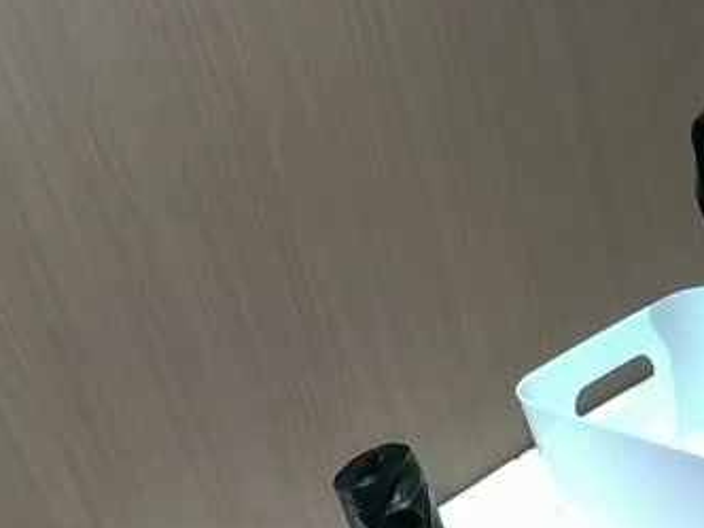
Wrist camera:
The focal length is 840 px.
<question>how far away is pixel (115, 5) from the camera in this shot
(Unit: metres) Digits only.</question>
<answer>0.504</answer>
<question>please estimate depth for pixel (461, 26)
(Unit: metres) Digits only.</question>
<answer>0.634</answer>
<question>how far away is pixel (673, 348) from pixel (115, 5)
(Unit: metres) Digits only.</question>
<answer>0.451</answer>
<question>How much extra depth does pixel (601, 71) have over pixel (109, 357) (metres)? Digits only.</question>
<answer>0.194</answer>
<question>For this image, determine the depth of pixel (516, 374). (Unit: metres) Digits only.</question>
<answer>0.687</answer>
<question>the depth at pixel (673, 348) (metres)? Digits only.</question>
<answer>0.627</answer>
